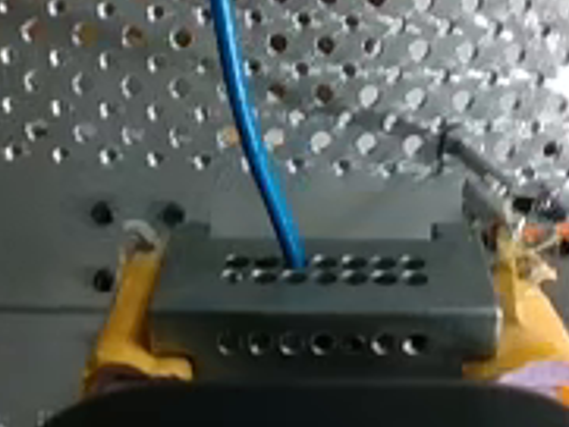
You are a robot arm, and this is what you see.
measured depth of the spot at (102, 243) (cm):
44
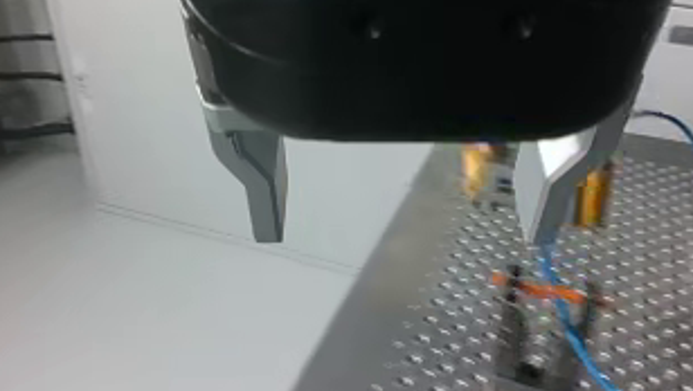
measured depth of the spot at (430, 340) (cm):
45
